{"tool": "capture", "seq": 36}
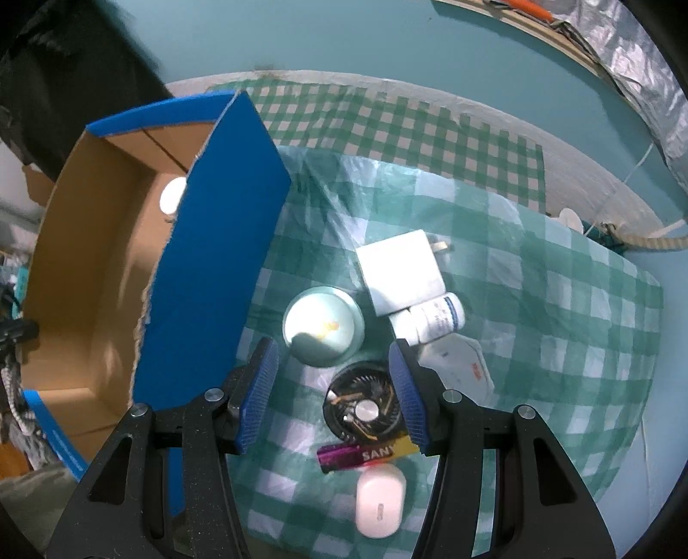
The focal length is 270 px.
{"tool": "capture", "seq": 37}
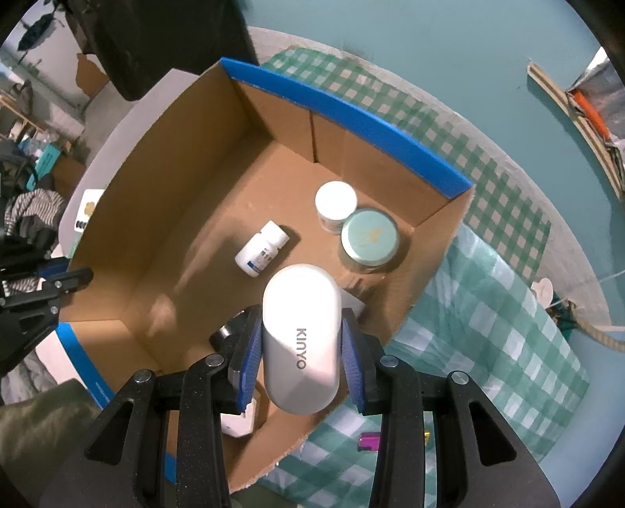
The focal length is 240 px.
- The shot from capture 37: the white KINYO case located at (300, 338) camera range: 9.8cm.
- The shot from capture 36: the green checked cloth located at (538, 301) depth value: 17.4cm.
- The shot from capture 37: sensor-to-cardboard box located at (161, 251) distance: 24.0cm.
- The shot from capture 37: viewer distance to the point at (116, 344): 19.2cm.
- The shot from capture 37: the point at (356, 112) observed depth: 13.3cm.
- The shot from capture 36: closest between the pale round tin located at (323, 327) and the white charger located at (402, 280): The pale round tin.
